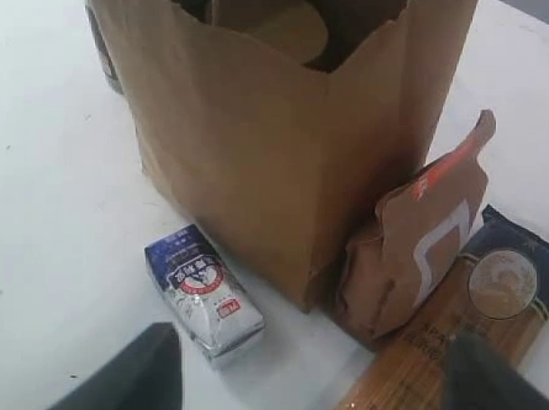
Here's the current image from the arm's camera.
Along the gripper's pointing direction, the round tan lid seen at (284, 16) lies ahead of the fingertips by 37.8 centimetres.
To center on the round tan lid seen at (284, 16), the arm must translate left.
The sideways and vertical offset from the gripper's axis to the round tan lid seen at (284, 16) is 2.0 centimetres to the left and 5.3 centimetres up.
